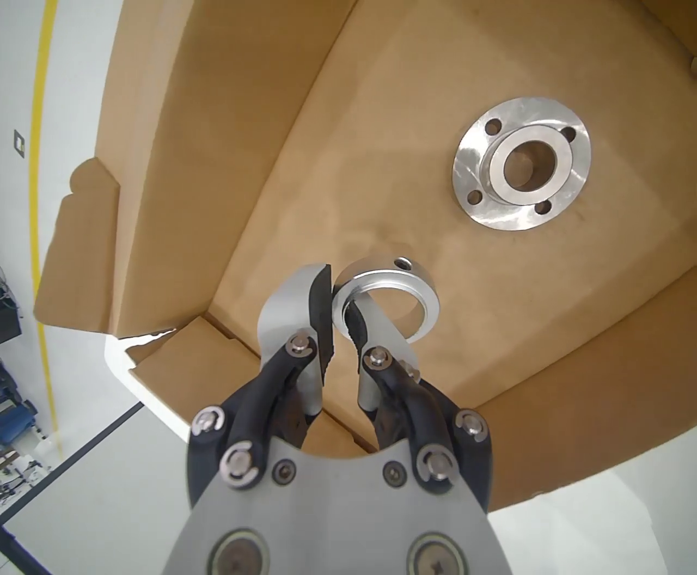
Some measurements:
What distance is the flanged hub located at [474, 180] from the camera at? [centimetres] Reply in plain English.
Roughly 11.9 cm.
which one closer to camera, pixel [191, 293] or the metal collar located at [381, 270]? Reply in plain English.
The metal collar located at [381, 270], by the look of it.
How far does the camera sit from pixel [402, 281]? [centimetres] Reply in plain English.
About 10.5 cm from the camera.
